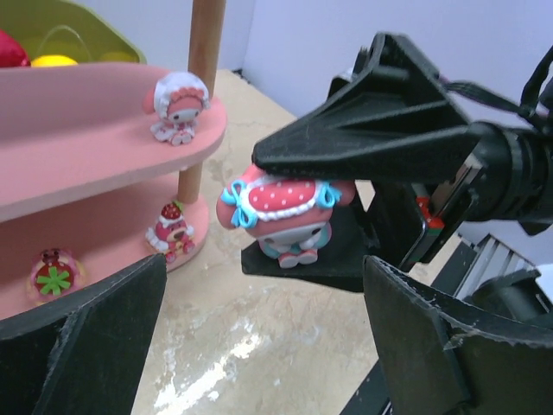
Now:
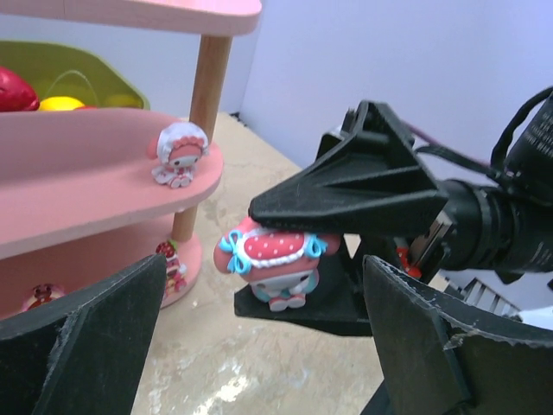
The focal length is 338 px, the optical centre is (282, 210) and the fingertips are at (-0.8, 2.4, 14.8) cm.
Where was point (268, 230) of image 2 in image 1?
[275, 178]
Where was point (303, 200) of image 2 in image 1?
[314, 143]
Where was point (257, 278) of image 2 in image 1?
[264, 233]
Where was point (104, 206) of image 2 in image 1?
[102, 165]
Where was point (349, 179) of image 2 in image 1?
[365, 119]
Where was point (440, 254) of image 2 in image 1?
[466, 202]
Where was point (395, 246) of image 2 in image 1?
[415, 196]
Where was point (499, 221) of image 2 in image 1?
[531, 166]
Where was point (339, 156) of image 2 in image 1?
[352, 96]
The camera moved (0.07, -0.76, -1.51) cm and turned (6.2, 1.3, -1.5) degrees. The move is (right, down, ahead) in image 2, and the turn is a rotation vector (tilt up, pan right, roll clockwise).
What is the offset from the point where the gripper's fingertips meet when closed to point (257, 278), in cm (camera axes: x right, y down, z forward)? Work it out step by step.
Match in image 1: (264, 233)
Lens distortion: small
Without the rotation = (264, 233) rotated by (-6.2, -1.3, 1.5) degrees = (255, 270)
Shift in y = 270 − 278 = -8 px, too small to triangulate
Estimated depth ≈ 14.8 cm
Right of the camera = (x − centre x) × depth / focal length = (257 − 282) × 14.8 / 338 = -1.1 cm
Down from the camera = (y − centre y) × depth / focal length = (278 − 210) × 14.8 / 338 = 3.0 cm
Offset = (right, down, depth) − fingertips = (-1.1, 3.0, 14.8) − (-0.8, 2.4, 14.8) = (-0.3, 0.6, 0.0) cm
Between the fingers? yes
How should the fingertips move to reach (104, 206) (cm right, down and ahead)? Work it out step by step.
Match in image 1: (102, 165)
Lens distortion: small
Without the rotation = (102, 165) rotated by (-6.2, -1.3, 1.5) degrees = (95, 197)
Shift in x = 95 − 104 = -9 px, too small to triangulate
Estimated depth ≈ 28.1 cm
Right of the camera = (x − centre x) × depth / focal length = (104 − 282) × 28.1 / 338 = -14.8 cm
Down from the camera = (y − centre y) × depth / focal length = (206 − 210) × 28.1 / 338 = -0.3 cm
Offset = (right, down, depth) − fingertips = (-14.8, -0.3, 28.1) − (-0.8, 2.4, 14.8) = (-14.0, -2.7, 13.3) cm
Between the fingers? no
